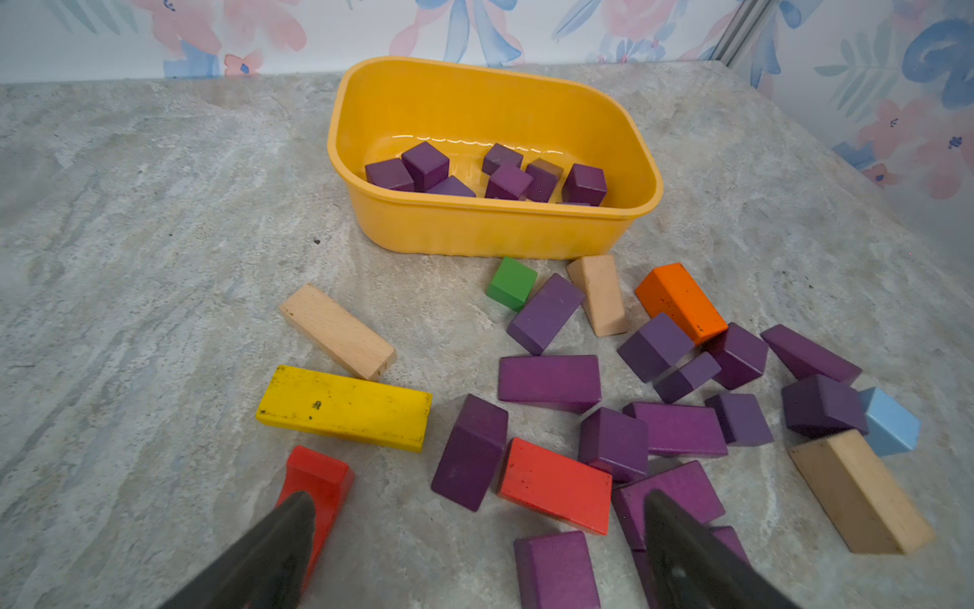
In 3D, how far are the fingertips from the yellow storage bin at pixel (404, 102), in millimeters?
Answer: About 316mm.
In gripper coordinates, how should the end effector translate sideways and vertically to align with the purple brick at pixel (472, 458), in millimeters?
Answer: To center the purple brick at pixel (472, 458) on the tool axis, the gripper moves 5mm to the left and 59mm down.
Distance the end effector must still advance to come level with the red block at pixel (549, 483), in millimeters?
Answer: That'd be 64mm.
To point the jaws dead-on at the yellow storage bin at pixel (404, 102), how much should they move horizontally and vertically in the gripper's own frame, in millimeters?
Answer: It's 69mm to the left and 104mm up in the gripper's frame.
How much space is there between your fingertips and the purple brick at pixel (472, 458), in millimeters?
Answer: 89mm from the fingertips.
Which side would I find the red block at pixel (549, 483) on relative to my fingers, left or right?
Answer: From what I can see, right.
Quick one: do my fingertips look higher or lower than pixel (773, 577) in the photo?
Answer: The fingertips are higher in the photo.
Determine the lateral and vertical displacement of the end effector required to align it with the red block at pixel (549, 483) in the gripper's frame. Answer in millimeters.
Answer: The sideways and vertical offset from the gripper's axis to the red block at pixel (549, 483) is 38mm to the right and 76mm down.
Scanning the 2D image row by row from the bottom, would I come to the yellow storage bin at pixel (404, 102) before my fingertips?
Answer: No.
